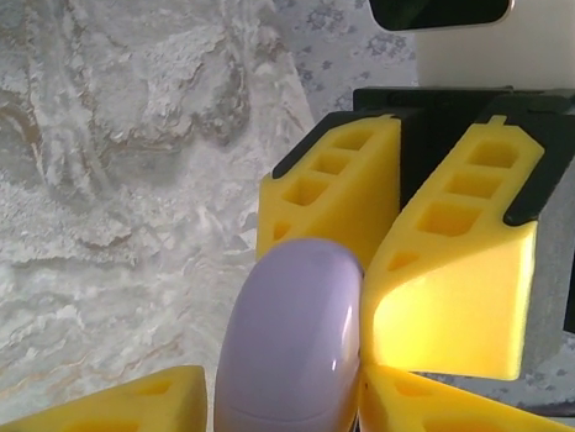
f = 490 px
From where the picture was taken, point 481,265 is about 85mm away.
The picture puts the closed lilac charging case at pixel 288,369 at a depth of 77mm.
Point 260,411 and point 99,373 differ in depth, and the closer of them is point 260,411.
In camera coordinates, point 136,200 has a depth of 312mm.
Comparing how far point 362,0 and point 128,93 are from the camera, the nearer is point 128,93.
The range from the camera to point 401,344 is 88mm.
